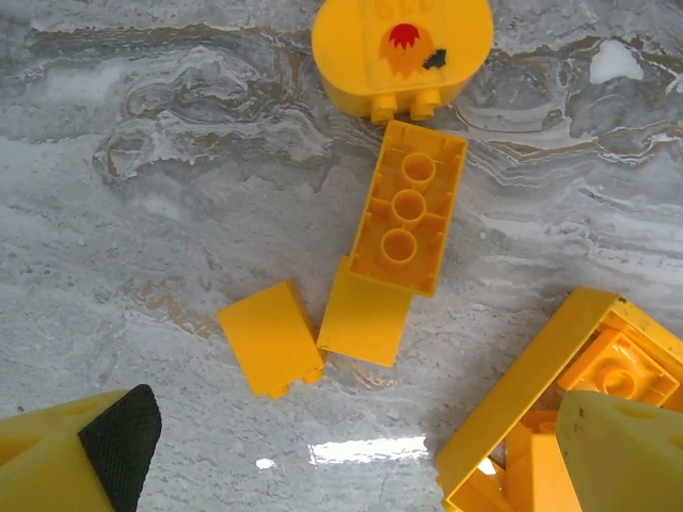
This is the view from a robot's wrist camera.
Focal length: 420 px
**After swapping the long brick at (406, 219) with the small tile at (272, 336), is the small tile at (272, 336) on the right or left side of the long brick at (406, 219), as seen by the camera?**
Right.

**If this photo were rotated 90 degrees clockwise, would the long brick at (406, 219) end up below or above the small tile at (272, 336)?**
Below.

